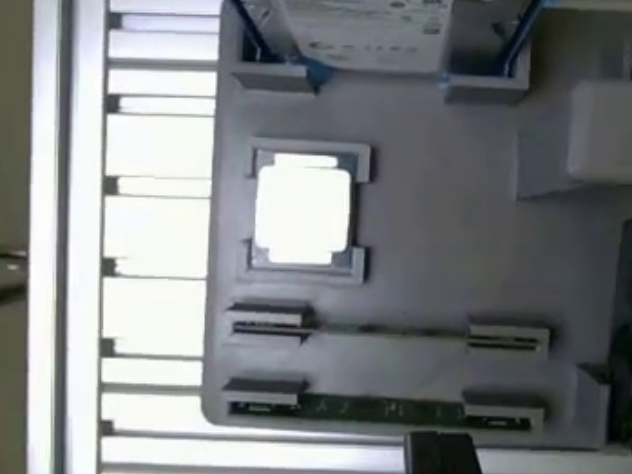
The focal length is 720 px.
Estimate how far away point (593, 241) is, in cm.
33.4
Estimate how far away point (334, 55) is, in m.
0.302
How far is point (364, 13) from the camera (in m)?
0.248
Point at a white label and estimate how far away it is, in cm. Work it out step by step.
Position in the image: (352, 20)
Edges: (283, 14), (449, 29)
Size in the image = √((449 - 283)² + (29 - 14)²) = 167 px
Actual size ≈ 6.0 cm
Depth = focal length × actual size / size in the image = 720 × 6.0 / 167 = 25.9 cm
